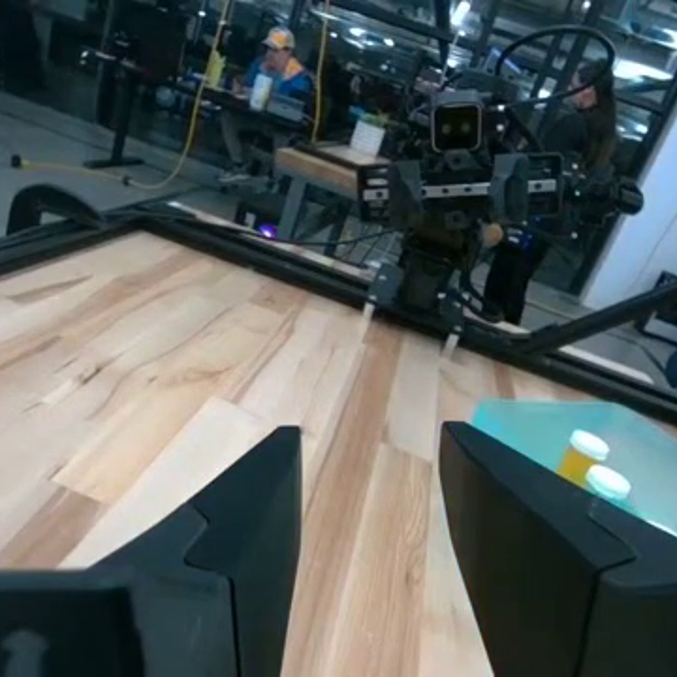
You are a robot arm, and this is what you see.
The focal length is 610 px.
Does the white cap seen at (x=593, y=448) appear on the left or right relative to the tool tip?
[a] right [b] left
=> [a]
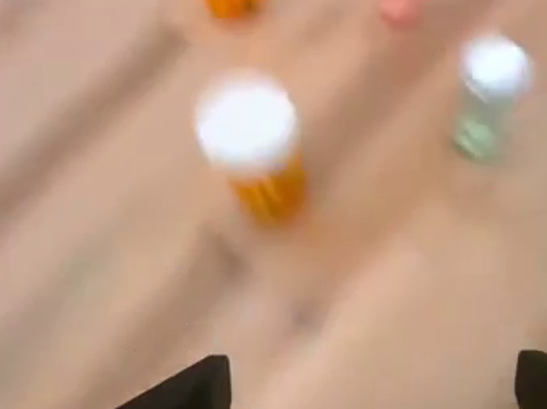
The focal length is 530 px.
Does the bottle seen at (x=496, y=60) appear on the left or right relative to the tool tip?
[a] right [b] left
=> [a]
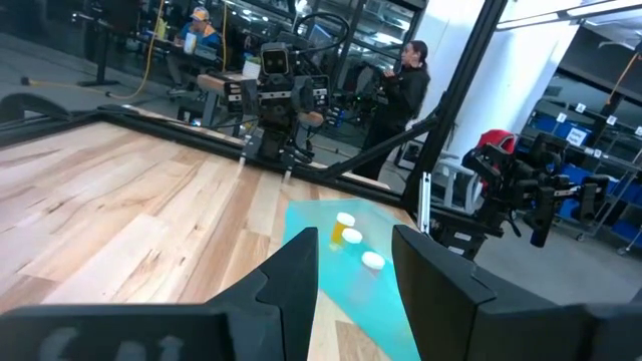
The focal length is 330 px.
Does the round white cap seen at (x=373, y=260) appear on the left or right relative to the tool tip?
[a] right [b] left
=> [a]
